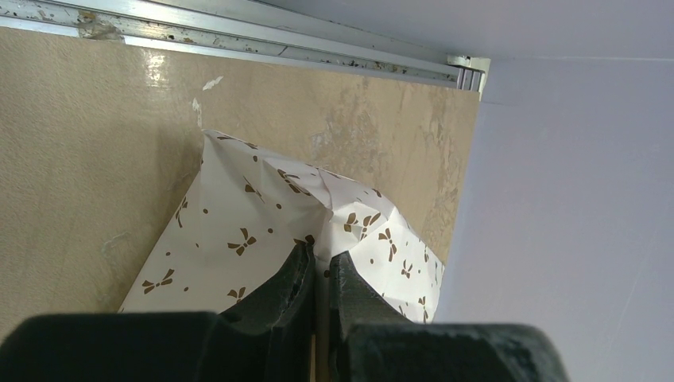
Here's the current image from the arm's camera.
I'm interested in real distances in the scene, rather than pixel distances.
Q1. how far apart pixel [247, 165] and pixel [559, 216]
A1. 46.9 centimeters

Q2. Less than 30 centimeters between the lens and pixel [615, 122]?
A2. nope

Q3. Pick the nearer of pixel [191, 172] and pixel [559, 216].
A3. pixel [191, 172]

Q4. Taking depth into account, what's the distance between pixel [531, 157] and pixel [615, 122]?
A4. 10.4 centimeters

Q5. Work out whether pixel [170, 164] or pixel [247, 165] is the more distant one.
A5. pixel [170, 164]

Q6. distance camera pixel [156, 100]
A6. 18.8 centimeters

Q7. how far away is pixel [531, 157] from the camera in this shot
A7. 49.0 centimeters

